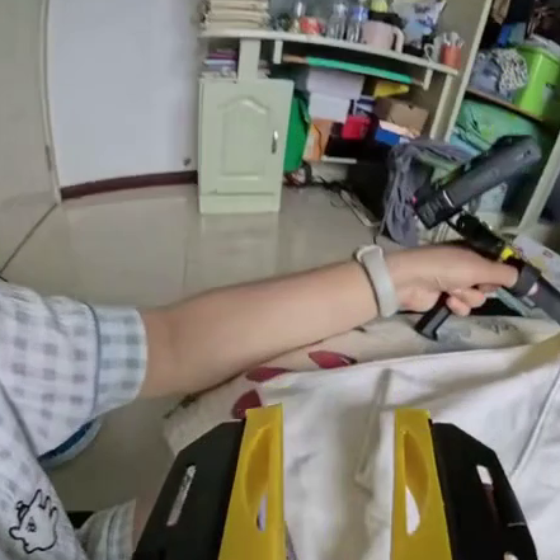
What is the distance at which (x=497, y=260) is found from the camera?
0.954ft

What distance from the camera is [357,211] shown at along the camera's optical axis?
227.5cm

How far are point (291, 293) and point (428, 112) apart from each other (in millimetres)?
2130

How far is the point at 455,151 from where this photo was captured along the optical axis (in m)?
1.544

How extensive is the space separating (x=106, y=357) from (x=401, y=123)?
214.9 cm

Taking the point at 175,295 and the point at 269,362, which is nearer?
the point at 269,362

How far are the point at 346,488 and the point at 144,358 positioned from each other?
0.615ft

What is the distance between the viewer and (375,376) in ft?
0.886

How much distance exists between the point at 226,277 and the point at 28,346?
1.338 metres

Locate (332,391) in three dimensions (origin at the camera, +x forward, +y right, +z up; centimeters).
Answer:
(25.9, 3.9, -8.3)

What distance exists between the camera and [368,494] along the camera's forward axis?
18.8 cm

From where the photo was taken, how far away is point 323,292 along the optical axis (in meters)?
0.307

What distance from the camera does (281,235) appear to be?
6.354 ft

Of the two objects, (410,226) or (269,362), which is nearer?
(269,362)

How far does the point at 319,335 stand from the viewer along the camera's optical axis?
0.316m

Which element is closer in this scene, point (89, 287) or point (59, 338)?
point (59, 338)

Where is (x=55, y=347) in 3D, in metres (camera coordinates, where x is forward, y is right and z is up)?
(0.241, -0.167, -0.036)

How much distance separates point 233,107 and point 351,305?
180.4 centimetres

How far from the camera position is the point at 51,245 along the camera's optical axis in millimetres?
1847

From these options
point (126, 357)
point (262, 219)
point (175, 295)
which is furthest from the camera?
point (262, 219)

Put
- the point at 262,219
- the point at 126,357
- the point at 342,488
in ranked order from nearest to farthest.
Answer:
the point at 342,488 < the point at 126,357 < the point at 262,219

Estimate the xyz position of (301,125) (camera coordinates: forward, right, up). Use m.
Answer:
(2.067, 0.096, 0.899)

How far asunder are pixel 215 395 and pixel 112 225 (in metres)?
1.987
